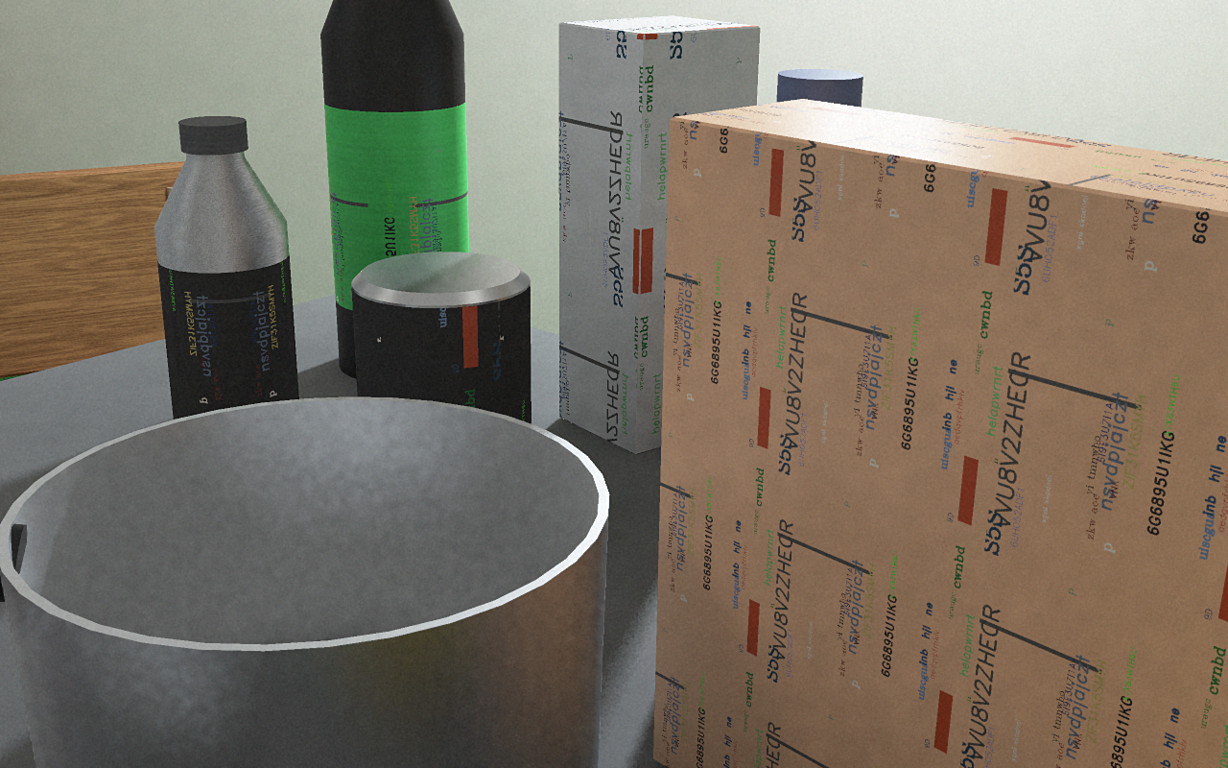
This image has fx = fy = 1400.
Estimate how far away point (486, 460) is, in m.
0.473
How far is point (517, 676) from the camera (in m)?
0.357
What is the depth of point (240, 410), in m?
0.470
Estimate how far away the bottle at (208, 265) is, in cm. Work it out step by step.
Real size ≈ 5.9 cm
Edge pixels: (158, 270), (289, 258)
Size in the image = √((289 − 158)² + (270 − 258)²) = 132 px
Depth = focal length × real size / size in the image = 1400 × 5.9 / 132 = 62.6 cm
